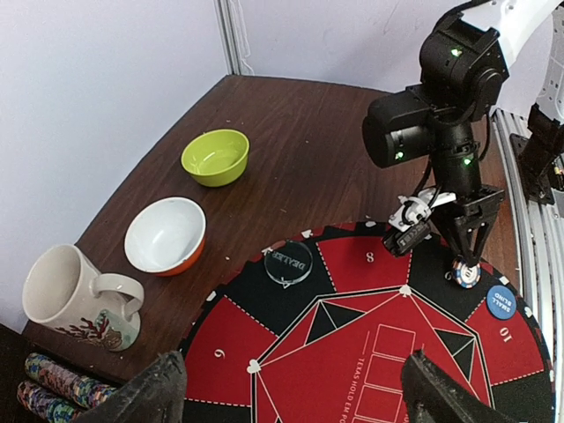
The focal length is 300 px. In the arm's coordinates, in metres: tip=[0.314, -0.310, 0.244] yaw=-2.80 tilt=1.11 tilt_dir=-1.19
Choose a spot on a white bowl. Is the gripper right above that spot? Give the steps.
White bowl: pixel (163, 246)
Where the gripper would land: (314, 405)
Offset right in the image ~ -0.205 m
Offset up in the image ~ 0.197 m
Image right, in the arm's axes = (cos(yaw), sin(yaw)) = (cos(-2.80), sin(-2.80)) = (-0.942, -0.335)
Image up, in the arm's axes = (-sin(yaw), cos(yaw)) = (0.335, -0.942)
Move = offset right * image right + offset up * image up = -0.205 * (-0.942, -0.335) + 0.197 * (0.335, -0.942) = (0.259, -0.117) m
Target = tip + move = (0.314, -0.310) + (0.259, -0.117) = (0.573, -0.427) m
Distance to move = sqrt(0.259**2 + (-0.117)**2) = 0.284 m
Lined up (within 0.02 m)? 0.284 >= 0.02, so no
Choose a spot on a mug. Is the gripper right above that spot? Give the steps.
Mug: pixel (86, 304)
Where the gripper would land: (314, 405)
Offset right in the image ~ -0.213 m
Offset up in the image ~ 0.063 m
Image right, in the arm's axes = (cos(yaw), sin(yaw)) = (cos(-2.80), sin(-2.80)) = (-0.942, -0.335)
Image up, in the arm's axes = (-sin(yaw), cos(yaw)) = (0.335, -0.942)
Move = offset right * image right + offset up * image up = -0.213 * (-0.942, -0.335) + 0.063 * (0.335, -0.942) = (0.222, 0.012) m
Target = tip + move = (0.314, -0.310) + (0.222, 0.012) = (0.536, -0.298) m
Distance to move = sqrt(0.222**2 + 0.012**2) = 0.222 m
Lined up (within 0.02 m)? 0.222 >= 0.02, so no
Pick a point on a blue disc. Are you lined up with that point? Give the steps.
Blue disc: pixel (502, 303)
Where the gripper would land: (314, 405)
Offset right in the image ~ 0.253 m
Offset up in the image ~ 0.095 m
Image right, in the arm's axes = (cos(yaw), sin(yaw)) = (cos(-2.80), sin(-2.80)) = (-0.942, -0.335)
Image up, in the arm's axes = (-sin(yaw), cos(yaw)) = (0.335, -0.942)
Move = offset right * image right + offset up * image up = 0.253 * (-0.942, -0.335) + 0.095 * (0.335, -0.942) = (-0.207, -0.174) m
Target = tip + move = (0.314, -0.310) + (-0.207, -0.174) = (0.107, -0.484) m
Distance to move = sqrt((-0.207)**2 + (-0.174)**2) = 0.270 m
Lined up (within 0.02 m)? 0.270 >= 0.02, so no
